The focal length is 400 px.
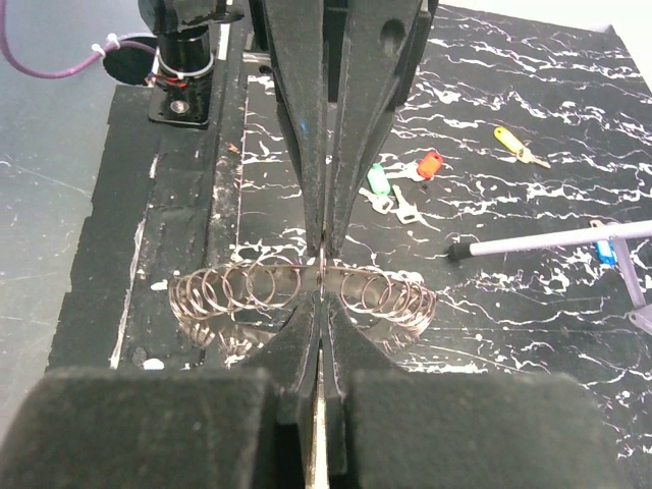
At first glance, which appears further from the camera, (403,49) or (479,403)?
(403,49)

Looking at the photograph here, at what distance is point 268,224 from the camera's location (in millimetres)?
436

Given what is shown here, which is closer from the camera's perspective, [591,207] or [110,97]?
[110,97]

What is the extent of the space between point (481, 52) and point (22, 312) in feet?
2.364

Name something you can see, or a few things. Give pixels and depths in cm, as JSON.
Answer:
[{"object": "silver key", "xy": [408, 209], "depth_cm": 48.0}, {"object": "green key", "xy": [379, 181], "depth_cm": 48.7}, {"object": "yellow key", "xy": [514, 143], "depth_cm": 56.9}, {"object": "red key", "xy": [430, 163], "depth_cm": 51.8}]

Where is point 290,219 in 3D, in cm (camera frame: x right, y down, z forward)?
(-4.0, -3.2, 44.4)

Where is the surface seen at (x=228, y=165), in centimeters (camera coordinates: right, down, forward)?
(-11.5, -9.7, 46.8)

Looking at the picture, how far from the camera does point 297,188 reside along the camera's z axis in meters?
0.465

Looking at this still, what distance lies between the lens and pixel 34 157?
41.9 centimetres

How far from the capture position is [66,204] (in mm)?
403

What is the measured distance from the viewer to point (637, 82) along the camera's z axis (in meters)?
0.711

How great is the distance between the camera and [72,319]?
0.354 metres

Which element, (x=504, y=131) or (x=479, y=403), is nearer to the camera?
(x=479, y=403)

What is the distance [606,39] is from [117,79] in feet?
2.833

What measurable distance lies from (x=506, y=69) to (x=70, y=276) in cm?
68.5

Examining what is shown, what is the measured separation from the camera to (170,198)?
43.0 centimetres

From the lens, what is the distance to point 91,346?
347mm

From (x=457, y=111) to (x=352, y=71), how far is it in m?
0.509
